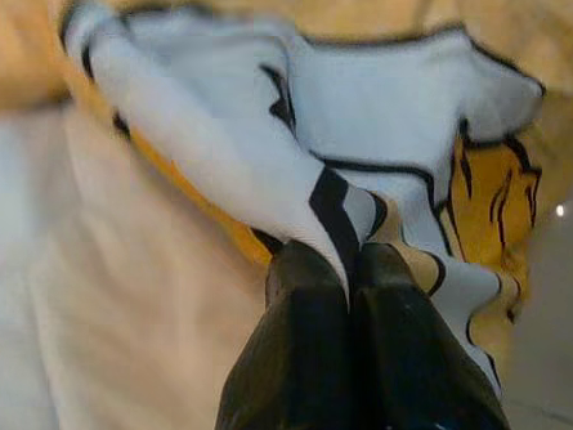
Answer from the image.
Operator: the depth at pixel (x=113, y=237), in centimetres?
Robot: 16.4
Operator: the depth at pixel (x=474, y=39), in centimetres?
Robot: 23.7
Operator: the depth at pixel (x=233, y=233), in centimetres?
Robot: 13.9
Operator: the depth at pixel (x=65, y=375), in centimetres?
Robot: 15.1
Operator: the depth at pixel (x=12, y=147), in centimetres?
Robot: 19.7
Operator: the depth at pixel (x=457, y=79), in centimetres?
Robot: 21.7
